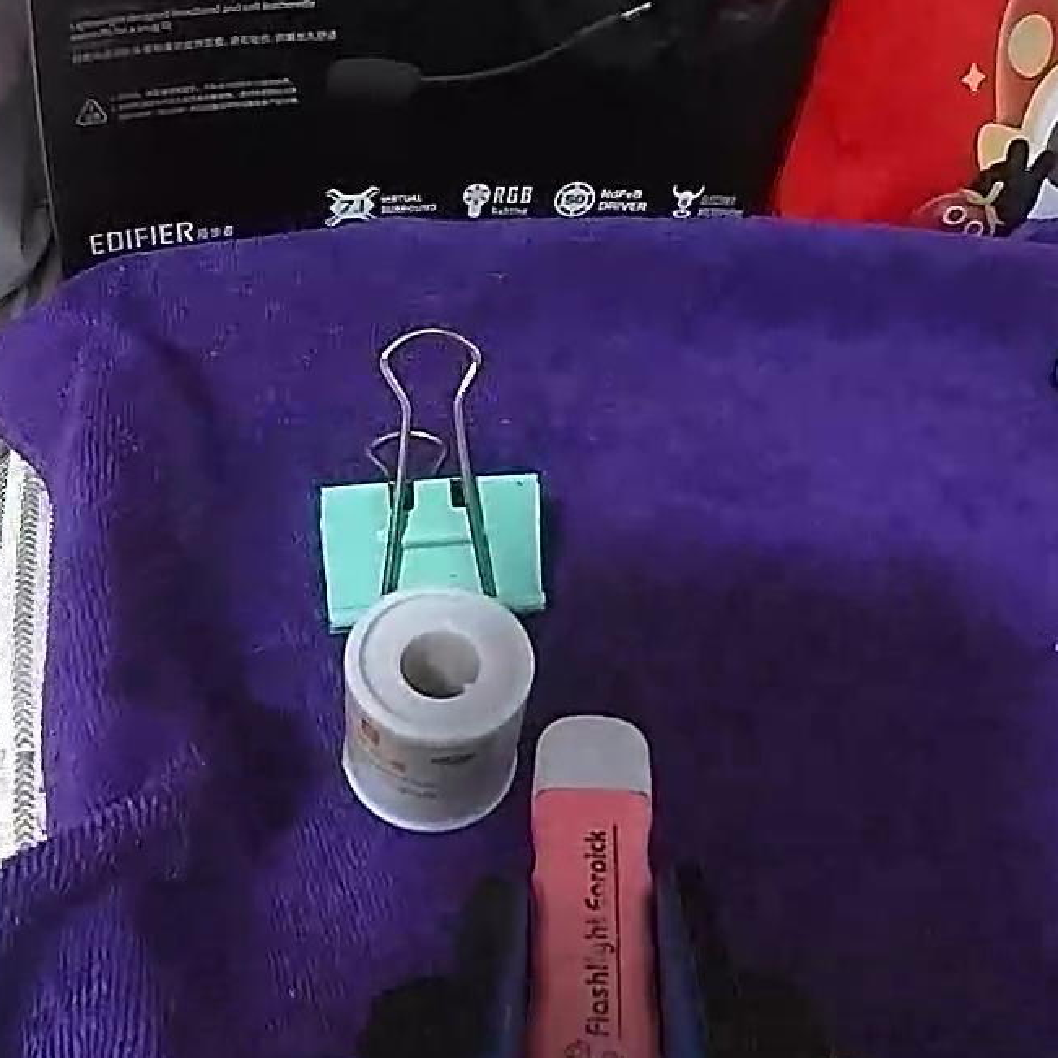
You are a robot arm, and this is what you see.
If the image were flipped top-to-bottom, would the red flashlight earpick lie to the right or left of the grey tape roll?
Right.
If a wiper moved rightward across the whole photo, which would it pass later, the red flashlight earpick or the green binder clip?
The red flashlight earpick.
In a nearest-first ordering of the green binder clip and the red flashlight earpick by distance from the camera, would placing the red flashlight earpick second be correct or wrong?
Wrong.
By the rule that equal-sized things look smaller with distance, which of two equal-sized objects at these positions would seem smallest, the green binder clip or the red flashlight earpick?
The green binder clip.
